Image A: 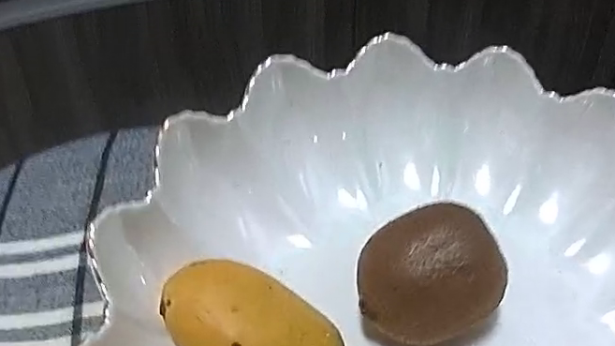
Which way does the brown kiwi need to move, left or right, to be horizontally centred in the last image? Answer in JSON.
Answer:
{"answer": "left"}
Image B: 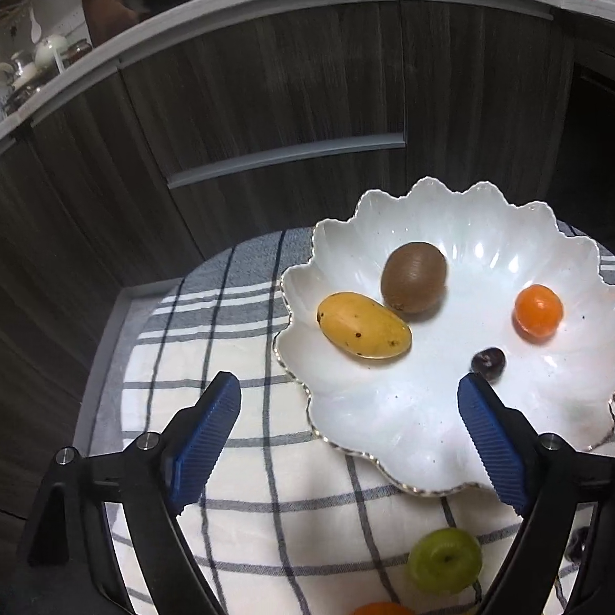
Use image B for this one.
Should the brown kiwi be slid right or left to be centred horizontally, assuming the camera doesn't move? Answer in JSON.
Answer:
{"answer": "left"}
